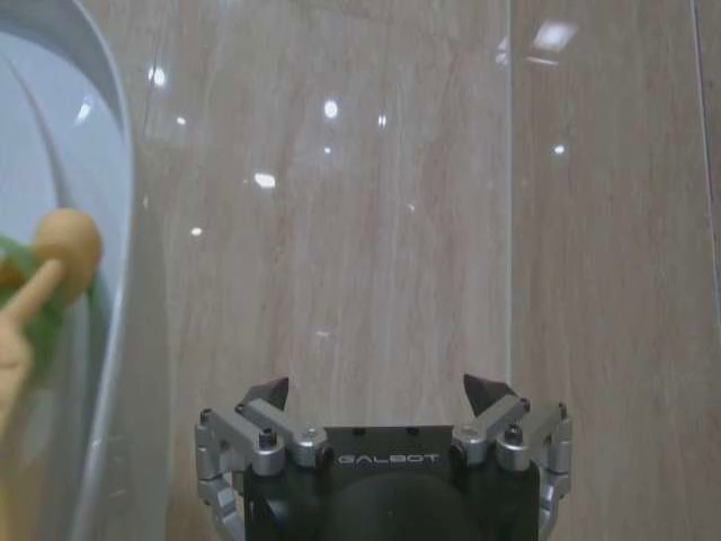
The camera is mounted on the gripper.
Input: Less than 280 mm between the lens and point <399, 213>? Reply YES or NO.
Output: NO
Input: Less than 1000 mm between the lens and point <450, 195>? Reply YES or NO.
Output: YES
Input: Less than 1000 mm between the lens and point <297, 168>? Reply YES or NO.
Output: YES
